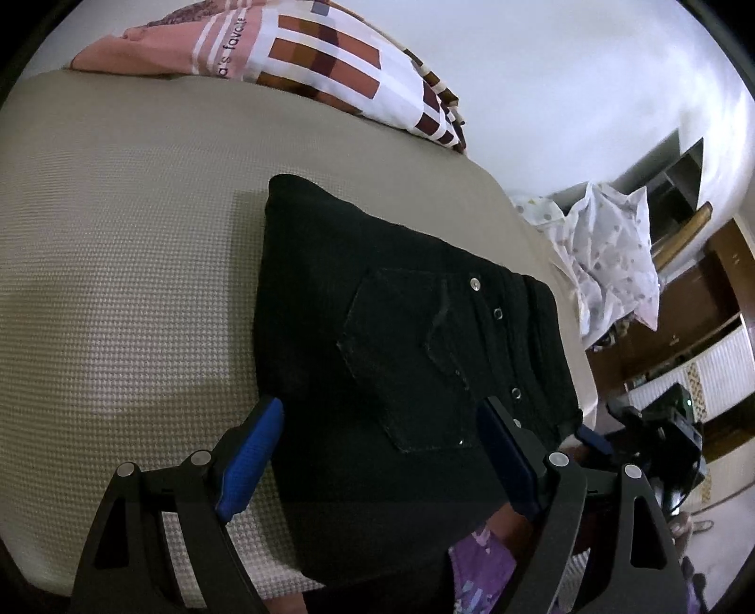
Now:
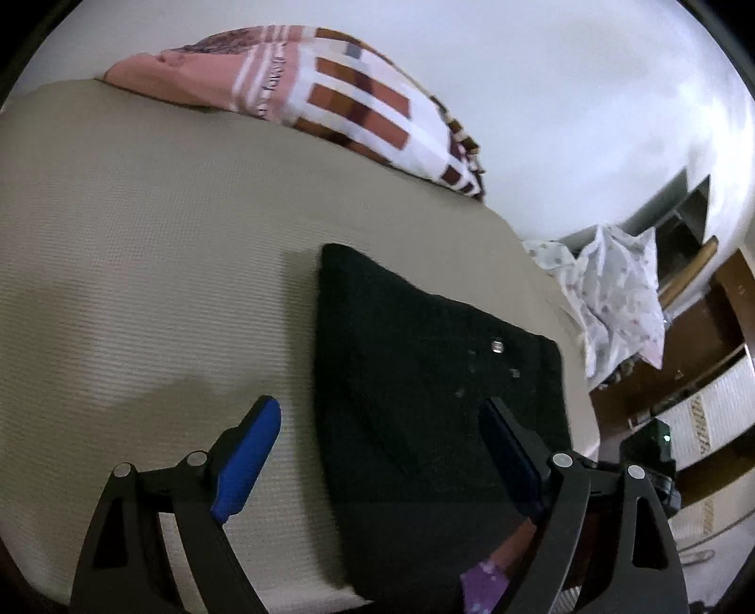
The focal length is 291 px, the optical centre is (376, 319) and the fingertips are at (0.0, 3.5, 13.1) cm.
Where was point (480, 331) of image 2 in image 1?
[457, 267]
